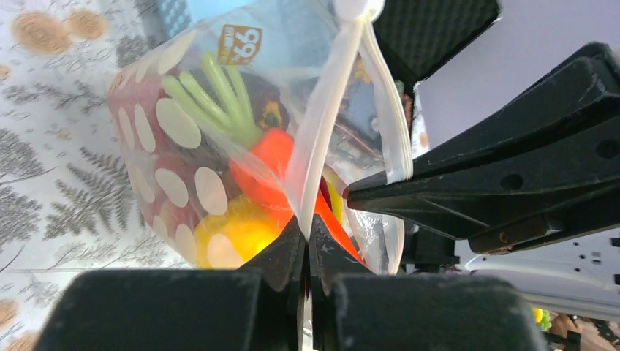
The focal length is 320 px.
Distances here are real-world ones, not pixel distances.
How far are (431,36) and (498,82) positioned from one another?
0.204 metres

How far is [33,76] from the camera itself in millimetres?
286

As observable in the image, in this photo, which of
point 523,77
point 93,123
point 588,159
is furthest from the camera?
point 523,77

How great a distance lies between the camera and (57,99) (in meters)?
0.296

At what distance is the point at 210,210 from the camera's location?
0.592ft

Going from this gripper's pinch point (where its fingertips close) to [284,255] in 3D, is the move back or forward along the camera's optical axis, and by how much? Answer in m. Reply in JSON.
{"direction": "back", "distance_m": 0.058}

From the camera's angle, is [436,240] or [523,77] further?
[523,77]

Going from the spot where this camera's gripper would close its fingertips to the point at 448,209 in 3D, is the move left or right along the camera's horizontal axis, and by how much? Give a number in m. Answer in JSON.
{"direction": "right", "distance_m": 0.076}

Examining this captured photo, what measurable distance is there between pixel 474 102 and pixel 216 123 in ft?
2.451

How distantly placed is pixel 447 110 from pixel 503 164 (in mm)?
723

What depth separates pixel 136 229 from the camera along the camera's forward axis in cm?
33.1

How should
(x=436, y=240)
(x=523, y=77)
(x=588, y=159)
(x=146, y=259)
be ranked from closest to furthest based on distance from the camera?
(x=588, y=159)
(x=146, y=259)
(x=436, y=240)
(x=523, y=77)

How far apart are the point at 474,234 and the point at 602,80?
0.095 m

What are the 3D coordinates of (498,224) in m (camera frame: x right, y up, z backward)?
(0.100, -0.024, -0.166)

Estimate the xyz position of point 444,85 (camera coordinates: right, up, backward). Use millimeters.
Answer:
(332, 233, -784)

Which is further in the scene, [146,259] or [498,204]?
[146,259]

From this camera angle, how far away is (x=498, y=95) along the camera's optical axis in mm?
708

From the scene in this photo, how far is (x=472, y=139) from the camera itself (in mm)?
152

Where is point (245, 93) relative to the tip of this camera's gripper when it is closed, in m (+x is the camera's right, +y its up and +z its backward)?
(-0.033, 0.064, -0.016)

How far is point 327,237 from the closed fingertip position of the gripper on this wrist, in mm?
41

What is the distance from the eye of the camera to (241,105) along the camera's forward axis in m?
0.164

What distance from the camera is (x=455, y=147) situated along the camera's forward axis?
155mm

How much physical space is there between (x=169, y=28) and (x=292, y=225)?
334 mm

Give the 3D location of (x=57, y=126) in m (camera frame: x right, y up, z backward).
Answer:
(-0.241, 0.050, -0.294)

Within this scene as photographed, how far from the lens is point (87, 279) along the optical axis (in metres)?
0.034

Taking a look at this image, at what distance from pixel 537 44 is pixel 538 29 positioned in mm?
28
